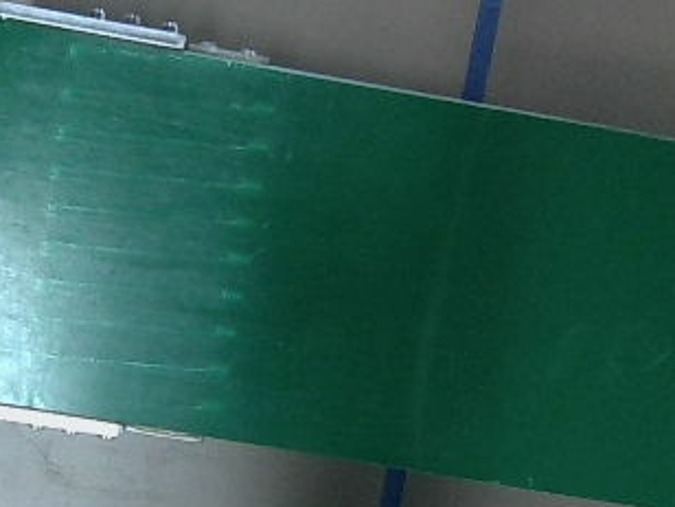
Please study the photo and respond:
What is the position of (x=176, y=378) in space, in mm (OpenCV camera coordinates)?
(-65, 50, 405)

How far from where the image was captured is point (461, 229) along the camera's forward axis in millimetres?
419

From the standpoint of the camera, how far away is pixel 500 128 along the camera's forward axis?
0.418 metres

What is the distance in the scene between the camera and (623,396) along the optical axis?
43.3 cm

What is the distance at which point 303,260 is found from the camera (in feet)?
1.346

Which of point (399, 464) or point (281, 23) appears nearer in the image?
point (399, 464)

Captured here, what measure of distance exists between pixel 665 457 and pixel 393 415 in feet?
0.381

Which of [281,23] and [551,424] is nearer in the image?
[551,424]

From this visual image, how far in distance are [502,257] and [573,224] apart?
31 millimetres

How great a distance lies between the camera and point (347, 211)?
412 millimetres

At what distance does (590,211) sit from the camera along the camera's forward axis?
426 millimetres

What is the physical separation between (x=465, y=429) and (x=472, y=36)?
17.9cm

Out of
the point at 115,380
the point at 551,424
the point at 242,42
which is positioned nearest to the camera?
the point at 115,380

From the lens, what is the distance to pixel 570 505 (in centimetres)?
50.7

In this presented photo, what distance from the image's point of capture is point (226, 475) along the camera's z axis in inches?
18.90

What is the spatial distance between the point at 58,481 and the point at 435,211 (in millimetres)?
219

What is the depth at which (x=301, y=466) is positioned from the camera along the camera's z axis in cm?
48.5

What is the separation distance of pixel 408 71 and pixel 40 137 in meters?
0.174

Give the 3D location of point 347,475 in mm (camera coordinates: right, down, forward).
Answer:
(5, 107, 489)

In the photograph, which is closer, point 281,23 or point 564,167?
point 564,167

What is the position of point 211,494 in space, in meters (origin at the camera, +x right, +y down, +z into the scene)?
(-0.060, 0.116, 0.480)

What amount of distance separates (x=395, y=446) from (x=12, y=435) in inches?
7.24

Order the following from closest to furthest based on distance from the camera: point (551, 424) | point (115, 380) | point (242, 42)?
1. point (115, 380)
2. point (551, 424)
3. point (242, 42)
